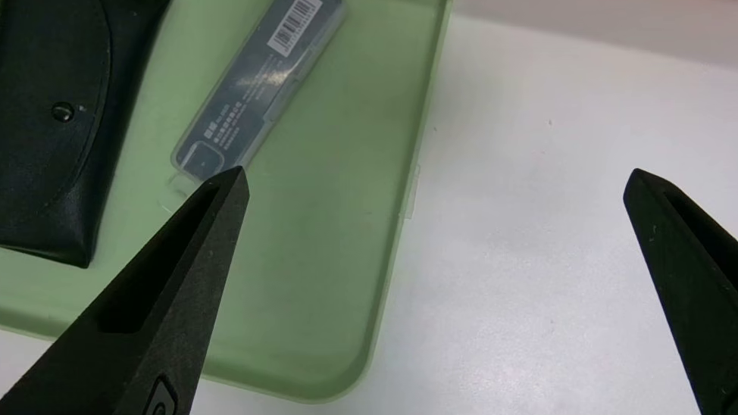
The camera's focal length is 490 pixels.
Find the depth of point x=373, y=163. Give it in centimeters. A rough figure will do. 27 cm
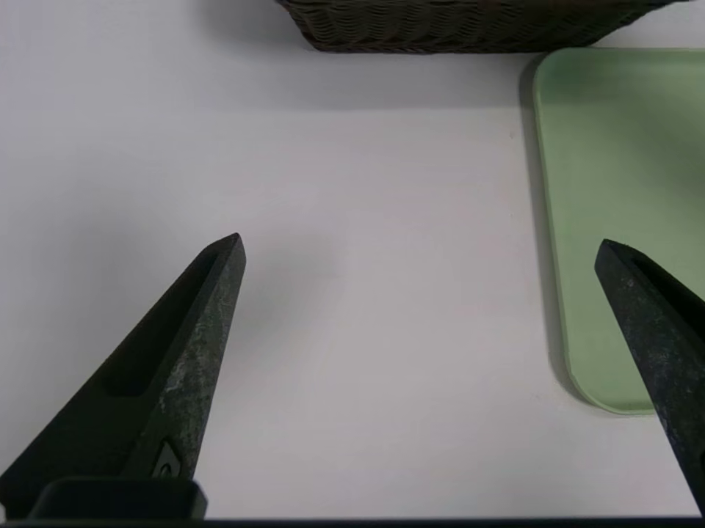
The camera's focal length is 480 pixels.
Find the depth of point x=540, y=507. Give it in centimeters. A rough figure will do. 28 cm
